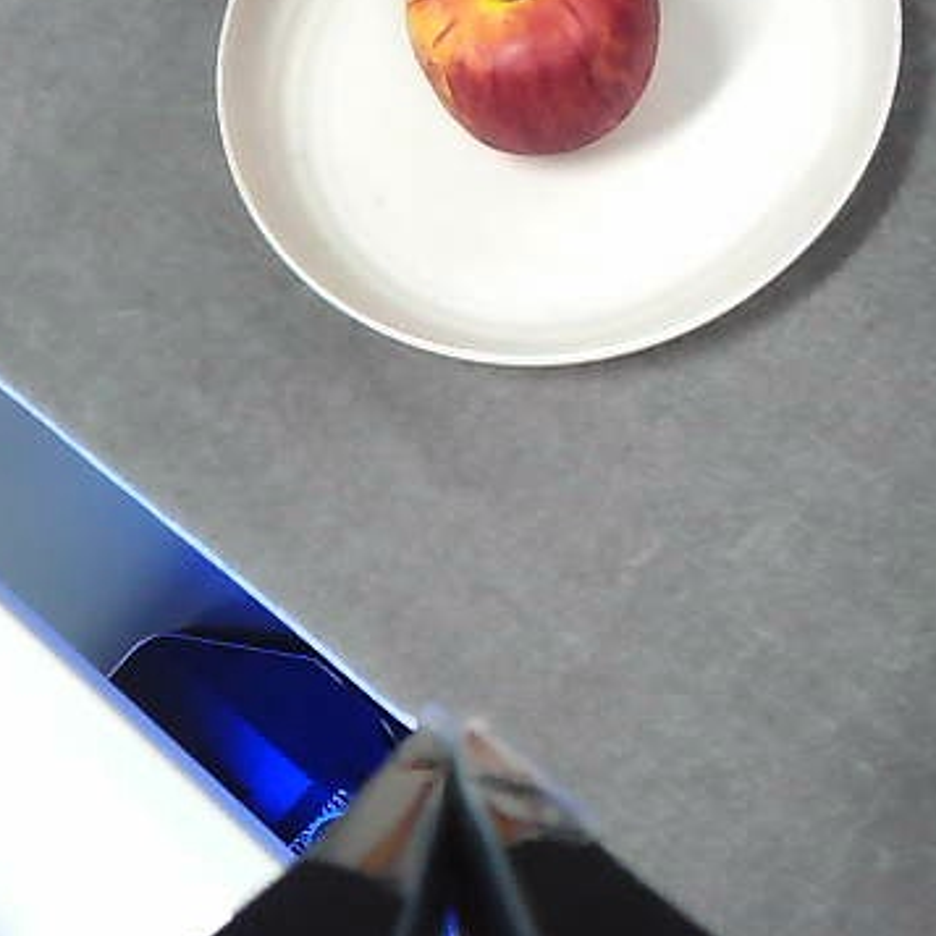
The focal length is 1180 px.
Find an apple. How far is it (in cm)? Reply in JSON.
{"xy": [536, 17], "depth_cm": 30.5}
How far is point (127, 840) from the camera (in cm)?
34.1
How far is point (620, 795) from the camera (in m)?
0.322
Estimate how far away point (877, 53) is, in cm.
33.3
